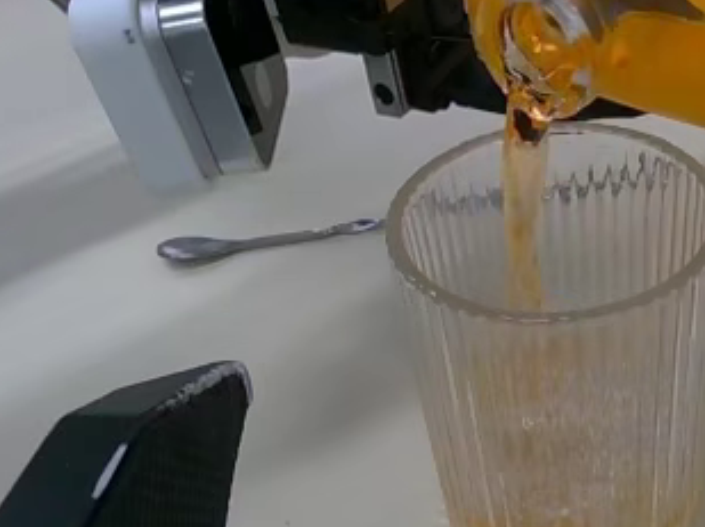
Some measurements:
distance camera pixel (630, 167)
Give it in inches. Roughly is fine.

8

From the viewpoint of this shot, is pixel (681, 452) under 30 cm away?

Yes.

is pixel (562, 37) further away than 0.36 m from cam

No.

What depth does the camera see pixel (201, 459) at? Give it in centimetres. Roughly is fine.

9

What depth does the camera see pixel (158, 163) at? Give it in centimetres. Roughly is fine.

19

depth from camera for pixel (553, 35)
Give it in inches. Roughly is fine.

7

